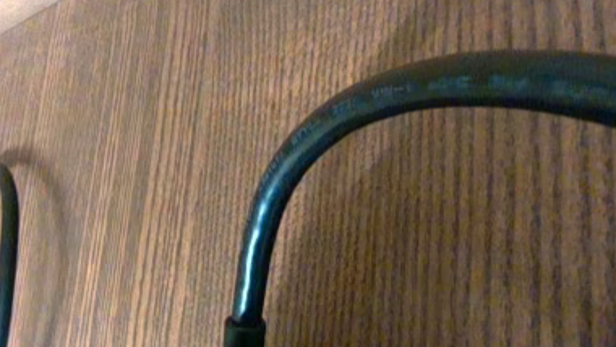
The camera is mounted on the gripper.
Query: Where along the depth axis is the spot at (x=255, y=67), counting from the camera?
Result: 13.1 centimeters
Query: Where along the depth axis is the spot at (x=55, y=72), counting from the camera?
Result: 19.5 centimeters
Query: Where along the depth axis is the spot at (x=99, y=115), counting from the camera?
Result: 17.1 centimeters
